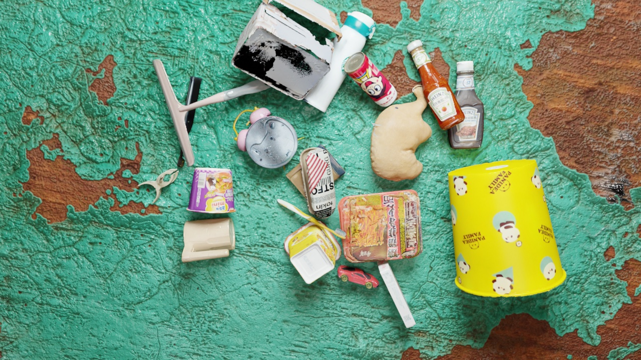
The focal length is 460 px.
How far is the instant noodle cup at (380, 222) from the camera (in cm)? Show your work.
Edges: (340, 226), (421, 226)
Actual size across the line of sight ≈ 19.1 cm
Size in the image = 421 - 340 = 81 px
Distance from the camera = focal length × actual size / size in the image = 460 × 19.1 / 81 = 108.5 cm
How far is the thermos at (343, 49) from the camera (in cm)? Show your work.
Edges: (366, 14), (313, 107)
Actual size across the line of sight ≈ 23.5 cm
Size in the image = √((366 - 313)² + (107 - 14)²) = 107 px
Distance from the camera = focal length × actual size / size in the image = 460 × 23.5 / 107 = 101.0 cm
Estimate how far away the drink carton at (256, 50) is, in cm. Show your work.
Edges: (270, 32), (248, 73)
Actual size across the line of sight ≈ 10.3 cm
Size in the image = √((270 - 248)² + (73 - 32)²) = 47 px
Distance from the camera = focal length × actual size / size in the image = 460 × 10.3 / 47 = 100.8 cm
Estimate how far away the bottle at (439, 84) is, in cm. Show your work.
Edges: (412, 41), (454, 125)
Actual size across the line of sight ≈ 20.8 cm
Size in the image = √((454 - 412)² + (125 - 41)²) = 94 px
Distance from the camera = focal length × actual size / size in the image = 460 × 20.8 / 94 = 101.8 cm
